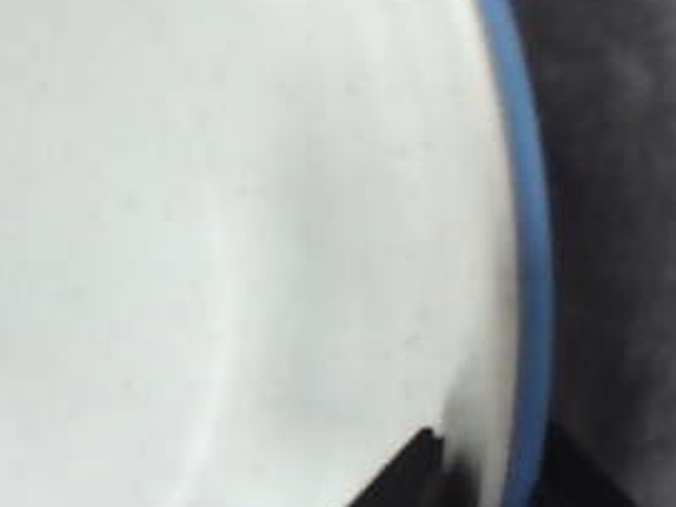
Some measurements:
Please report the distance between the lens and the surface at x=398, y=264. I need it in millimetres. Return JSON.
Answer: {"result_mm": 137}
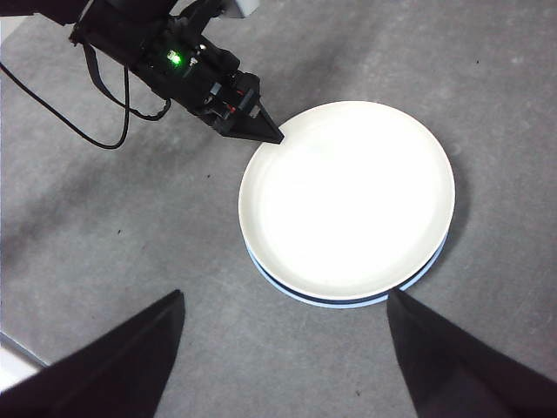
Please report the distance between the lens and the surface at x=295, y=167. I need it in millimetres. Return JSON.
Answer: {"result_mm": 428}
